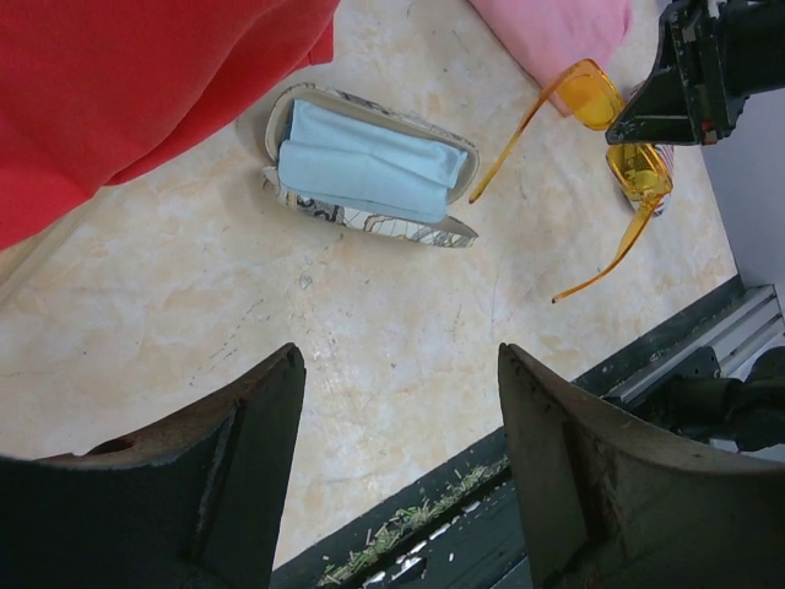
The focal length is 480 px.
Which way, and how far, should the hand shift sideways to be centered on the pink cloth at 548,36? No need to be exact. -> 5 inches to the right
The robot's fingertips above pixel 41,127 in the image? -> No
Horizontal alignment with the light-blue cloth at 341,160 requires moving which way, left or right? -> Left
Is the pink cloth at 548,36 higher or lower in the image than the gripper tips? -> Higher
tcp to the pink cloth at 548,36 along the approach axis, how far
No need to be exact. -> Approx. 16 inches
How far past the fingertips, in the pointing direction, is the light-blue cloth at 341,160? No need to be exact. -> Approx. 8 inches
